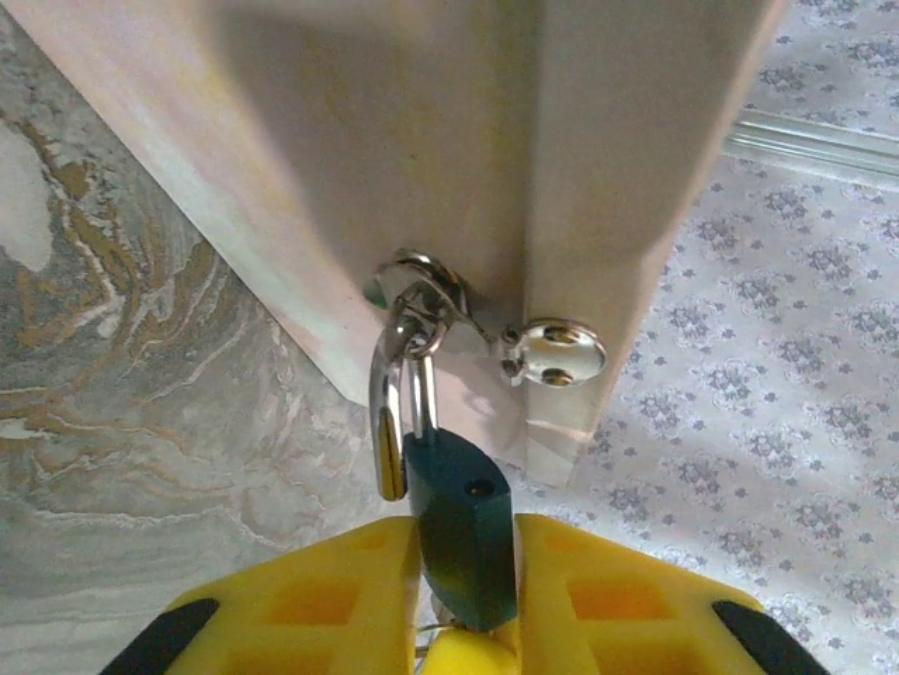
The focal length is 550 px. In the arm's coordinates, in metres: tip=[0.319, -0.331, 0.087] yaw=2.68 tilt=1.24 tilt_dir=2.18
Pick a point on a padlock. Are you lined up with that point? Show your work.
Padlock: at (460, 495)
Going straight down, the gripper lands at: (134, 411)
Gap right in the image ≈ 0.002 m
Gap up in the image ≈ 0.017 m, ignoring height (the point only appears below the landing spot because of the viewpoint)
Image right, in the arm's axes = (cos(yaw), sin(yaw)) = (cos(2.68), sin(2.68)) = (-0.895, 0.445)
Image up, in the arm's axes = (-sin(yaw), cos(yaw)) = (-0.445, -0.895)
Move = gap right × image right + gap up × image up = 0.002 × (-0.895, 0.445) + 0.017 × (-0.445, -0.895) = (-0.009, -0.014) m
Target = tip + move = (0.319, -0.331) + (-0.009, -0.014) = (0.310, -0.345) m
Length of the move = √((-0.009)² + (-0.014)²) = 0.017 m
Lined up (within 0.02 m)? 0.017 < 0.02, so yes
